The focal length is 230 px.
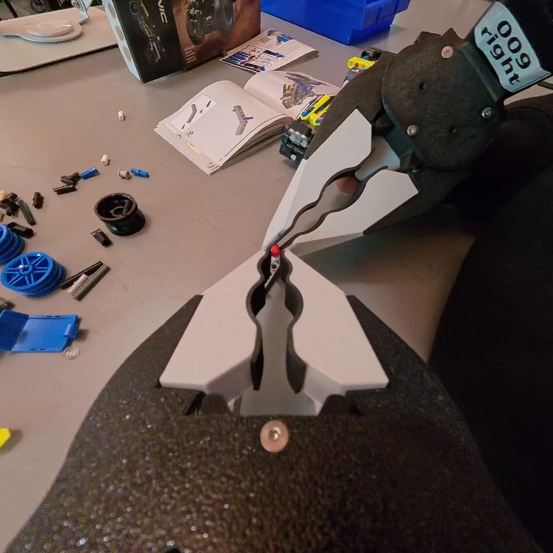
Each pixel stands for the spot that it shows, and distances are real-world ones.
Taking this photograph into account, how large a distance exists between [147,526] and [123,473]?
0.034 ft

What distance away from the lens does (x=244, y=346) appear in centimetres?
7.4

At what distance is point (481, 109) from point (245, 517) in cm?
20.4

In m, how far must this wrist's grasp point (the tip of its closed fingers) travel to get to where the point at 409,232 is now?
0.154

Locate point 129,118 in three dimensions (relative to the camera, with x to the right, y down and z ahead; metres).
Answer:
(-0.177, -0.190, 0.279)

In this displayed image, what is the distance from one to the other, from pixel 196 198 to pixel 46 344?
16.0 cm

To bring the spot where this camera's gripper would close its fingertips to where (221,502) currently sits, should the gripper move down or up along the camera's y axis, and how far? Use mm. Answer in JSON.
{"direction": "down", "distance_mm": 54}

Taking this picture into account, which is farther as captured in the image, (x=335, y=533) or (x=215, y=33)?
(x=215, y=33)

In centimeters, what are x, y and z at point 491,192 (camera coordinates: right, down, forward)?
(19.8, -7.7, 21.3)

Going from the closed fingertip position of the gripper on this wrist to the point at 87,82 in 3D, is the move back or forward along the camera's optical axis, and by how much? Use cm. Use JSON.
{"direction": "forward", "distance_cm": 15.7}

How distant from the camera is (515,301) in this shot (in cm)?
13.6

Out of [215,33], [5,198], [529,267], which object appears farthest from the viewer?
[215,33]

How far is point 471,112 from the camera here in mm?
132

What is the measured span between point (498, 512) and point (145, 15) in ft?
1.530

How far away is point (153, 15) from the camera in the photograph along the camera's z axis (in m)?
0.280

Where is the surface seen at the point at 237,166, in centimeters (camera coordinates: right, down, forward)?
(-4.3, -12.1, 25.4)

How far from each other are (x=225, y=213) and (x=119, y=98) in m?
0.241

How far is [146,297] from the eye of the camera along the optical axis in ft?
0.575

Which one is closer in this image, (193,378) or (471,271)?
(193,378)

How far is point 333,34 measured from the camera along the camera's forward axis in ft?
1.456

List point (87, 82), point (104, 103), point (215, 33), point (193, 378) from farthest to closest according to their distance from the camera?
point (215, 33)
point (87, 82)
point (104, 103)
point (193, 378)

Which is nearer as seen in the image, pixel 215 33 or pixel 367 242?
pixel 367 242

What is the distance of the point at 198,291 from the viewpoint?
0.595 ft

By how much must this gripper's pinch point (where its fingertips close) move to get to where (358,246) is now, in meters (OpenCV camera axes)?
(0.076, -0.013, 0.062)

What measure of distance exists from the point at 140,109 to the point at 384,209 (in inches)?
12.80

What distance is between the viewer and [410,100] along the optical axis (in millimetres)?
132

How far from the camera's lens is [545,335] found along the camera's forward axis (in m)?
0.117
